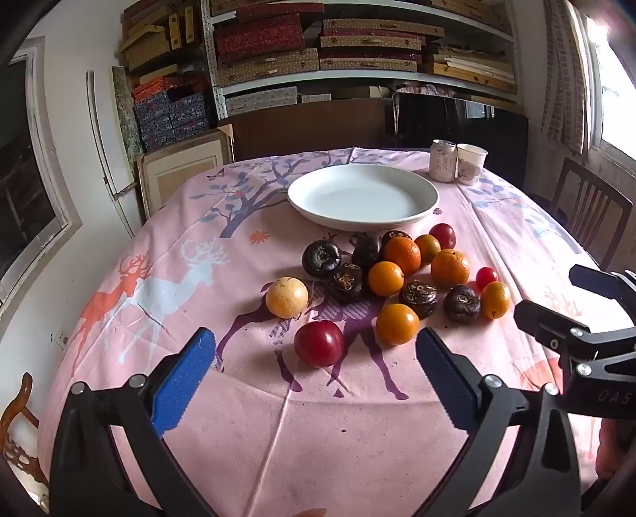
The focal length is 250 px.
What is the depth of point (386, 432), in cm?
14.1
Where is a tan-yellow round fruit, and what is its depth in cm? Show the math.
Position in the image: (286, 298)
Opposite edges: (273, 313), (301, 281)
Apparent size = √((301 - 273)² + (313 - 281)²) = 43 px
True size ≈ 4.2 cm
Distance = focal length × true size / apparent size = 250 × 4.2 / 43 = 24.4 cm
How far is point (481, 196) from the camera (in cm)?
40.9
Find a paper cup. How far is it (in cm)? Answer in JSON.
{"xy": [471, 156], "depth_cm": 41.0}
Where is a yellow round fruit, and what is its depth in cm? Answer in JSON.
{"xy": [495, 295], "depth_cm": 19.4}
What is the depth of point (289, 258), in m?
0.32
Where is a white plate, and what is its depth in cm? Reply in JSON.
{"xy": [356, 196], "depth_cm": 42.8}
